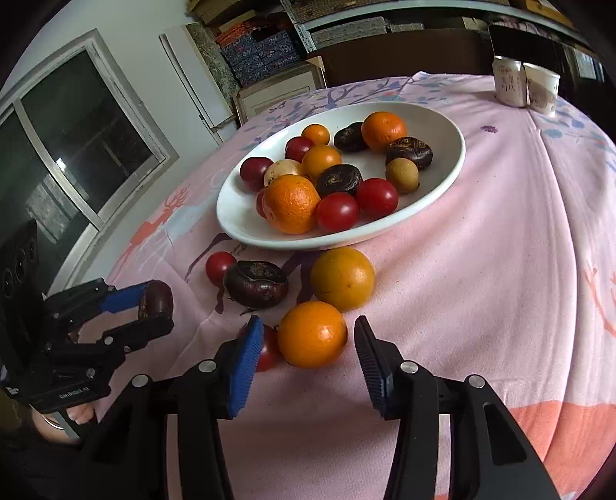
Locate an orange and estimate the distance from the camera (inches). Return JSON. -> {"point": [312, 333], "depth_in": 4.3}
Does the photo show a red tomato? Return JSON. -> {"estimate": true}
